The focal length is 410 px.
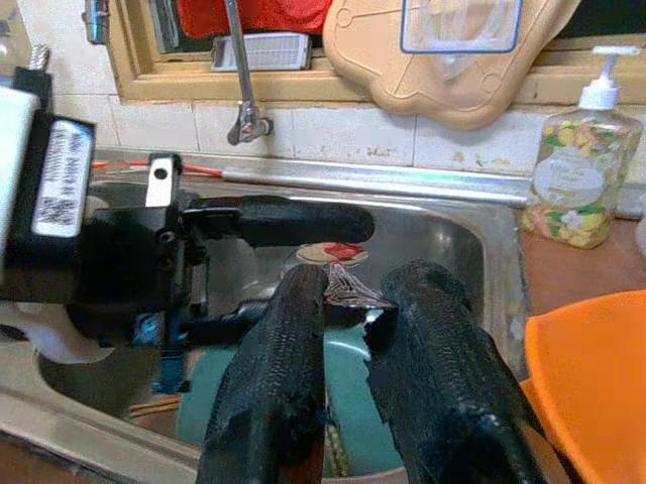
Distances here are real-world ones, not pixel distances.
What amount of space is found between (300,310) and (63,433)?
24.3 centimetres

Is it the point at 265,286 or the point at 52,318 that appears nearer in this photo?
the point at 52,318

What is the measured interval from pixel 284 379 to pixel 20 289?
8.9 centimetres

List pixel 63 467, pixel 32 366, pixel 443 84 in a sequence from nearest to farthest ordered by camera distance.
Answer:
pixel 63 467, pixel 32 366, pixel 443 84

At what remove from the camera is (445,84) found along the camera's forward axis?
0.500 meters

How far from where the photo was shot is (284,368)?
6.4 cm

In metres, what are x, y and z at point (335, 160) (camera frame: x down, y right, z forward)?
(-0.118, 0.021, 0.618)

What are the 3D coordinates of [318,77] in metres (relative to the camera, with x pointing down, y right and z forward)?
(-0.237, -0.005, 0.595)

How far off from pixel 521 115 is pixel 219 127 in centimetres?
45.8

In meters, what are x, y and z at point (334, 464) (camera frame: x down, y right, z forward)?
(0.181, 0.010, 0.323)

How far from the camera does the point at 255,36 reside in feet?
2.075

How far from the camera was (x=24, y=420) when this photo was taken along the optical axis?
0.250 m

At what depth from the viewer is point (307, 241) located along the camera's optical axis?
184mm

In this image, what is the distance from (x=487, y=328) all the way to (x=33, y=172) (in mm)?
287

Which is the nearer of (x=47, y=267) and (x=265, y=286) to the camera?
(x=47, y=267)

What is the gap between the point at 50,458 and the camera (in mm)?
228

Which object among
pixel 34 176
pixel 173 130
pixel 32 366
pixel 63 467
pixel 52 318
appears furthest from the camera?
pixel 173 130

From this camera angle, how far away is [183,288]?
178mm

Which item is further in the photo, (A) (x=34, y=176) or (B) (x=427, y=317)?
(A) (x=34, y=176)

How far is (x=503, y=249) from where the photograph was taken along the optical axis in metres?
0.398

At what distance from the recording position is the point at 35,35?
759mm

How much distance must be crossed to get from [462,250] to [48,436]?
38.9cm

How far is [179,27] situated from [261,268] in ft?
1.583
